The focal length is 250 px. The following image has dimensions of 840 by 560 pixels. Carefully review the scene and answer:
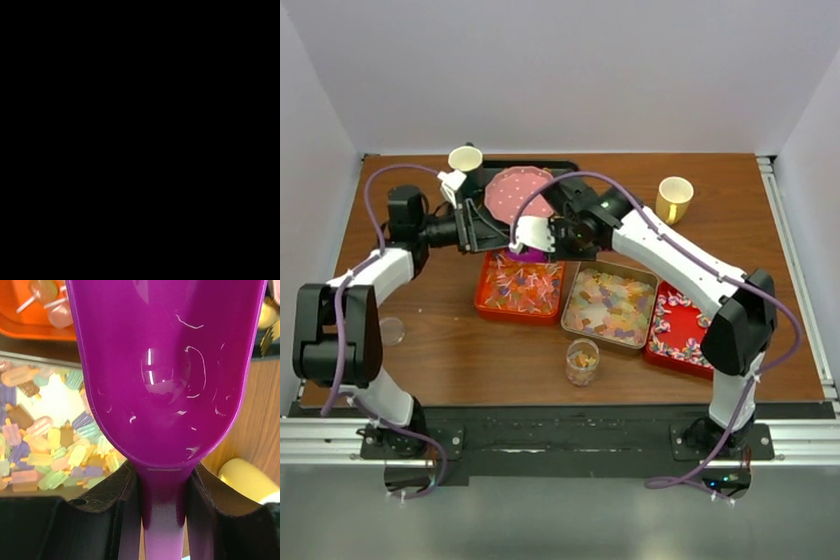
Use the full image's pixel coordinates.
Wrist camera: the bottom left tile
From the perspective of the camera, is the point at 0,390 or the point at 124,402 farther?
the point at 0,390

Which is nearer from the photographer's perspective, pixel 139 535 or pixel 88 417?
pixel 139 535

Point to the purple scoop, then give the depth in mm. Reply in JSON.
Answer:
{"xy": [164, 366], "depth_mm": 91}

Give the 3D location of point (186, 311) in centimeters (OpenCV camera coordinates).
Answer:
(1.5, -3.6, 8.2)

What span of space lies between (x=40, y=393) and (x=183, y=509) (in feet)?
0.72

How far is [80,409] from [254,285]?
0.831 ft

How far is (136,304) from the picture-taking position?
8.2cm

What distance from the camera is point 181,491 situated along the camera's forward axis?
0.11 m

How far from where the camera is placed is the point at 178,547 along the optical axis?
11.7 cm

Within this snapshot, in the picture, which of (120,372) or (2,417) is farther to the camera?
(2,417)

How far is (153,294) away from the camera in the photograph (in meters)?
0.08

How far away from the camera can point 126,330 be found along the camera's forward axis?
0.280 feet

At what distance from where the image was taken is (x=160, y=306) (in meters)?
0.08

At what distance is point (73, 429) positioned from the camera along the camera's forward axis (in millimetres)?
309

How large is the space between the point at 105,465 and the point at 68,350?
6.52 inches

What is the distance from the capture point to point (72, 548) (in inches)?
1.80

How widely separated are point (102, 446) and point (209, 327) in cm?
26.2

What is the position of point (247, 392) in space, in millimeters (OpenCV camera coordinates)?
(167, -43, 368)
